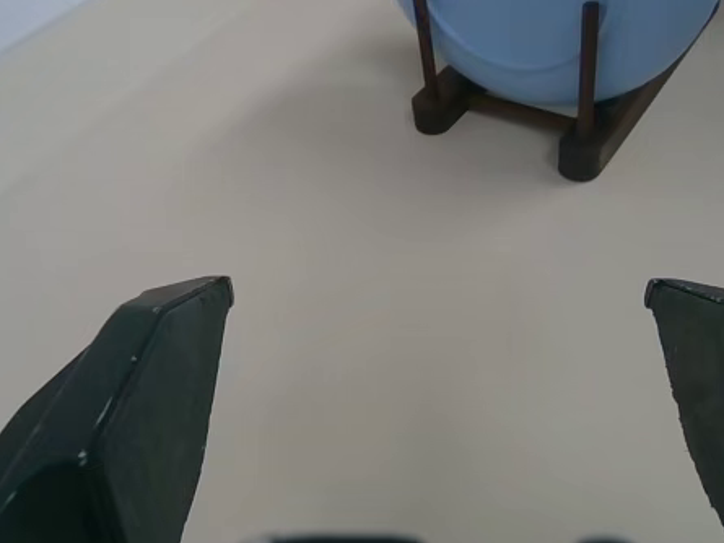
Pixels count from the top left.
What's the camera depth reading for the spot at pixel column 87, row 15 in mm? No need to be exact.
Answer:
567 mm
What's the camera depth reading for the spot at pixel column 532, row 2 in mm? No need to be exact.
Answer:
276 mm
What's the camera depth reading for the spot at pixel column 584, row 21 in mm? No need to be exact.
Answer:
260 mm
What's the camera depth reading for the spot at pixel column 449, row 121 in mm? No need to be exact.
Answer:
354 mm
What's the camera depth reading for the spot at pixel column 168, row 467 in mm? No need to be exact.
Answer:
76 mm
